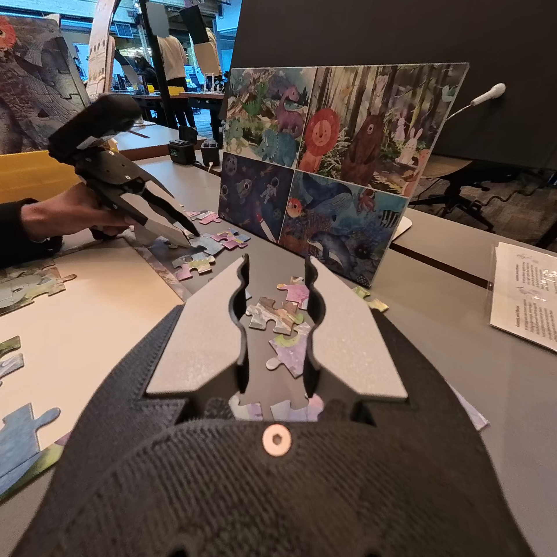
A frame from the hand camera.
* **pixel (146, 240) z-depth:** 337 mm
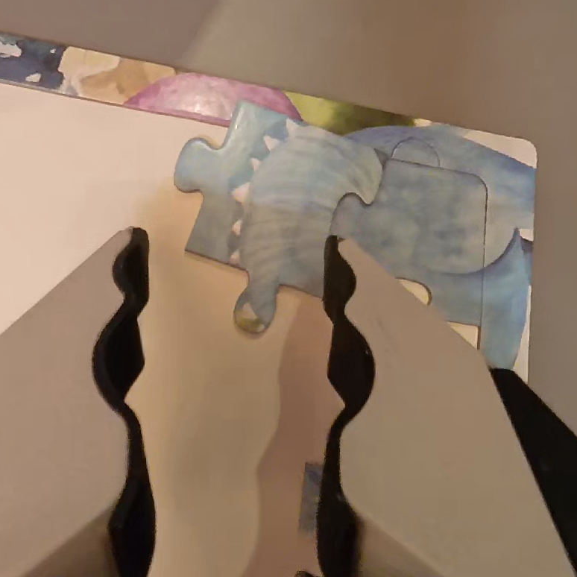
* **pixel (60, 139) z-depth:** 159 mm
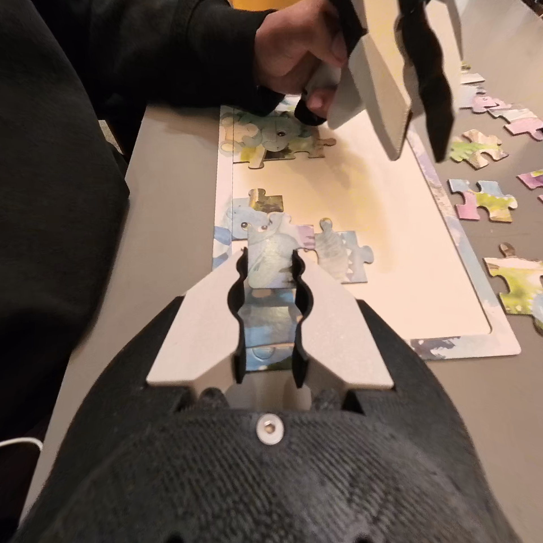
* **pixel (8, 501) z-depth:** 132 mm
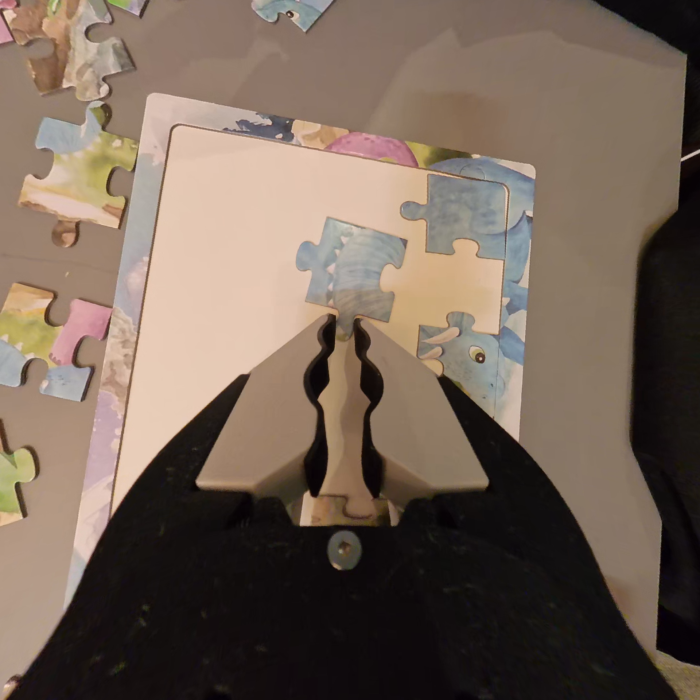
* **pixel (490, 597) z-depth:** 45 mm
